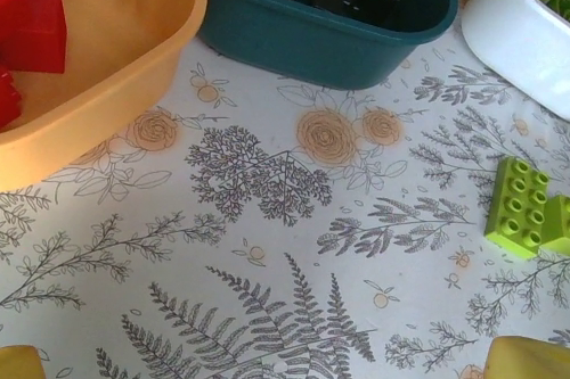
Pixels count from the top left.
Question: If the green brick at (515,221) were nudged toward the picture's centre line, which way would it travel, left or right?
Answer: left

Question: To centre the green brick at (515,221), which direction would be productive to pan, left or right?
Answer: right

